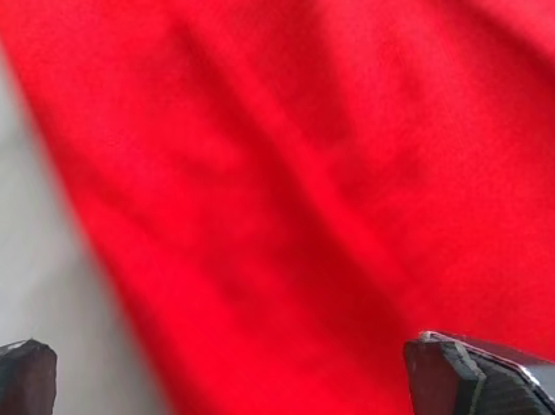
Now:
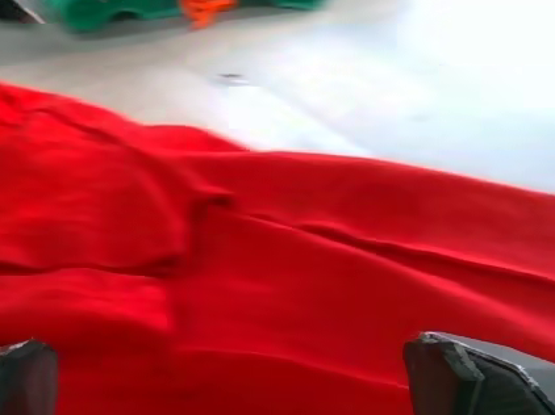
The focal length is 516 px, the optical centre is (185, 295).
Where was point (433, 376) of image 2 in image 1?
on the gripper
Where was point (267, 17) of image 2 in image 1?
out of view
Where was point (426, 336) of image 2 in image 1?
on the gripper
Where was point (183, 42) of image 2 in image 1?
out of view
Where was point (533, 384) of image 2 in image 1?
on the gripper
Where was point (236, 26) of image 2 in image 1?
out of view
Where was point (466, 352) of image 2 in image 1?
on the gripper
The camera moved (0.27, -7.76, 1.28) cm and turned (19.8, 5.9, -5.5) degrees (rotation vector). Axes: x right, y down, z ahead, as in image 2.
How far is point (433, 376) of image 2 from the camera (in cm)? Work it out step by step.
Same point in image 1: it moves with the camera, so can't triangulate
Depth ≈ 8.7 cm
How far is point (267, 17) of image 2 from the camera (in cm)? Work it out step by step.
Same point in image 1: out of view, so can't triangulate
Depth ≈ 41.4 cm
